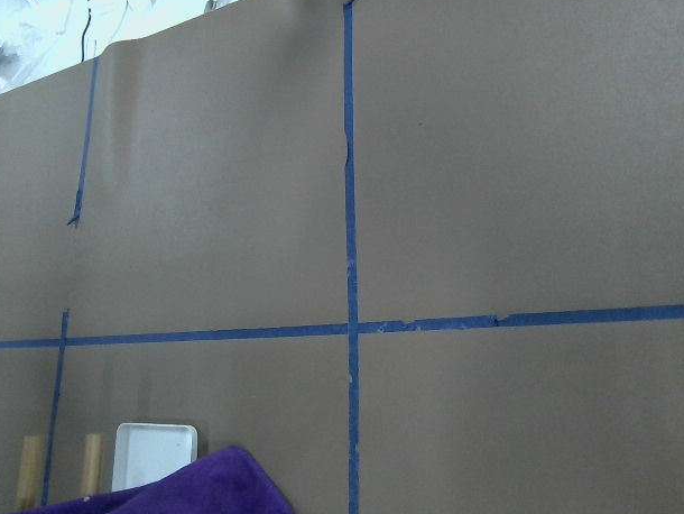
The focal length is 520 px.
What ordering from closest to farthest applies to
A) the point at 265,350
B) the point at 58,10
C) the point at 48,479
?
the point at 265,350
the point at 48,479
the point at 58,10

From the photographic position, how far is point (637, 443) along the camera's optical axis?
0.358 m

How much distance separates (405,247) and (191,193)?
277 millimetres

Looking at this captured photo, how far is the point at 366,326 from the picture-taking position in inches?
18.51

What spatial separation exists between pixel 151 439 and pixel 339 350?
239mm

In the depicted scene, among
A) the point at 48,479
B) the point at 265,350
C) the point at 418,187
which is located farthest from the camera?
the point at 48,479

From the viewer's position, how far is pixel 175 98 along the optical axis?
649 mm

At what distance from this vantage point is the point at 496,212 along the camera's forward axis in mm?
436

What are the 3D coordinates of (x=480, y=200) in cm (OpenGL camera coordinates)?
(11.9, 4.9, -44.5)

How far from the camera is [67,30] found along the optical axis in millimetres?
977

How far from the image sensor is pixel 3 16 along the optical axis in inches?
43.16

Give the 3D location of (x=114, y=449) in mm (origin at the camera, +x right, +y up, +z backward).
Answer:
(-252, -213, -579)

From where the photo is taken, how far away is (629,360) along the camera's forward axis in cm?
37.0

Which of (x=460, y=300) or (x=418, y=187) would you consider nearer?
(x=460, y=300)

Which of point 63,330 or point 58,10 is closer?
point 63,330

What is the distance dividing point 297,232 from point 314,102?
0.142 meters

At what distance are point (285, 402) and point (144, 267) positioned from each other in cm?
25.1

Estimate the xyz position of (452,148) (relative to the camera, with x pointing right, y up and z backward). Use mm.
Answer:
(100, 98, -466)

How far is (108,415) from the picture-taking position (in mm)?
594

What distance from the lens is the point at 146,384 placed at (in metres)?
0.577

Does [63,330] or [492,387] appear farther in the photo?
[63,330]

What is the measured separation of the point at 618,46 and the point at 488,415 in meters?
0.315

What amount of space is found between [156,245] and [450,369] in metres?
0.375
